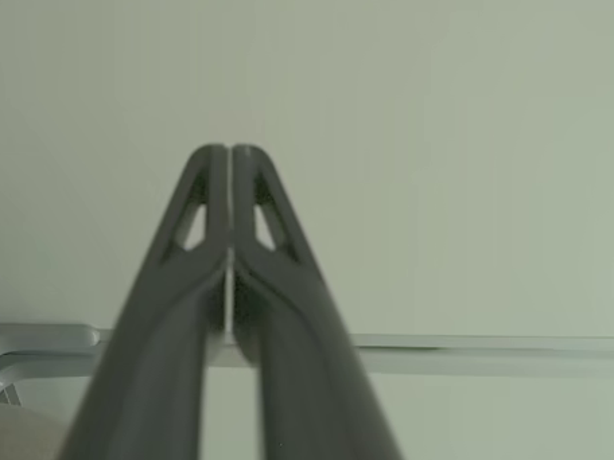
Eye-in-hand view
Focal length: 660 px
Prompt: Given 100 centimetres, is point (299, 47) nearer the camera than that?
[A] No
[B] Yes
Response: B

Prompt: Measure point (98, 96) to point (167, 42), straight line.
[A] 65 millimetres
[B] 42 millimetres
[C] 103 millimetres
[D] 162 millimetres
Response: C

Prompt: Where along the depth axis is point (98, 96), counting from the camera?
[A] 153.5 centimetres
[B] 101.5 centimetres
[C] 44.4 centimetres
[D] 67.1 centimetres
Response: D

